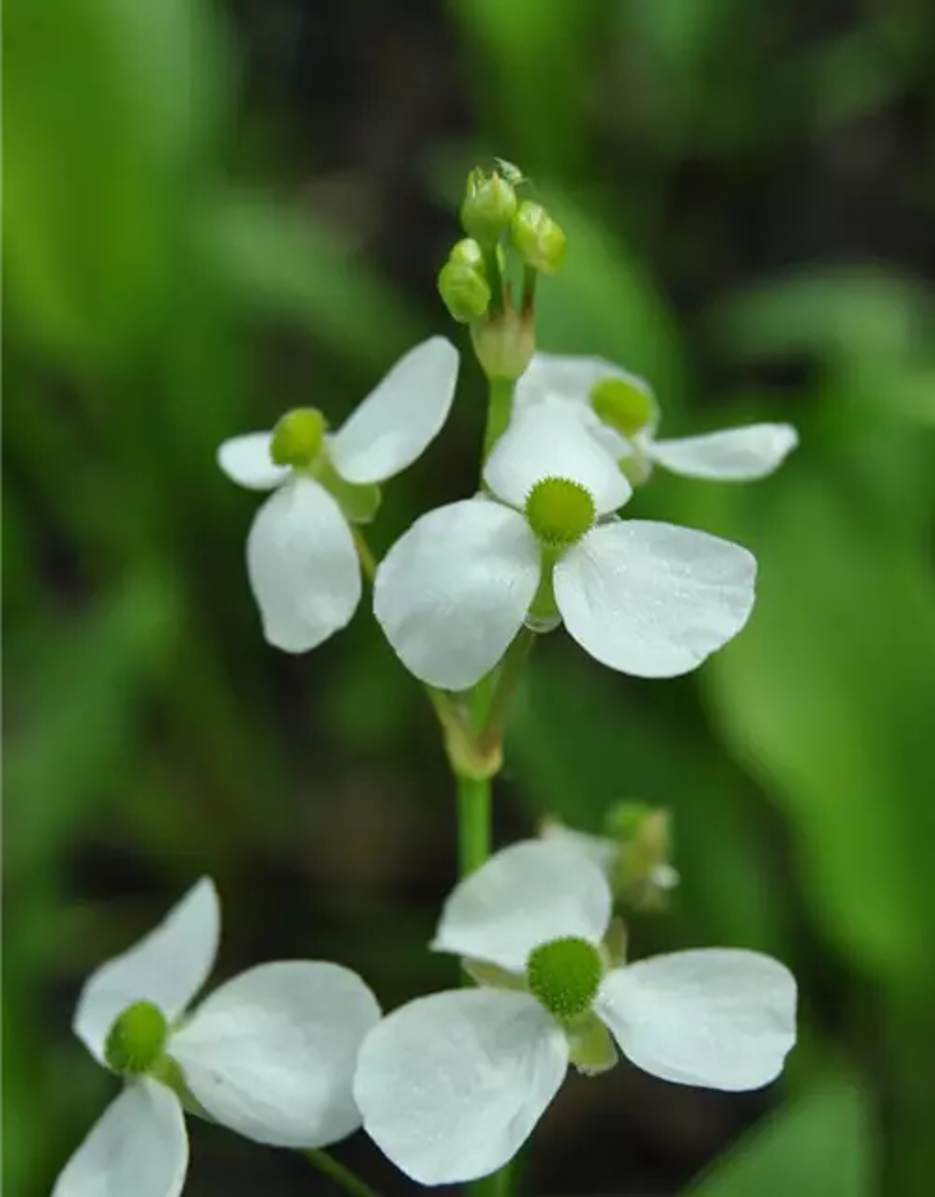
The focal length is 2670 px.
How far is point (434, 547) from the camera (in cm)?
13.8
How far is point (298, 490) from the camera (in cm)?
15.2
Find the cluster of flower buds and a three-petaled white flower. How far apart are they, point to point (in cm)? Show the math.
Cluster of flower buds: at (492, 268), depth ~ 14.3 cm
Three-petaled white flower: at (552, 1020), depth ~ 14.2 cm
Offset in the image plane ~ 4.0 cm
Depth offset = 14.3 - 14.2 = 0.1 cm
Distance = sqrt(offset in the image plane**2 + depth offset**2) = sqrt(4.0**2 + 0.1**2) = 4.0 cm
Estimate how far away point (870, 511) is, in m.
0.211
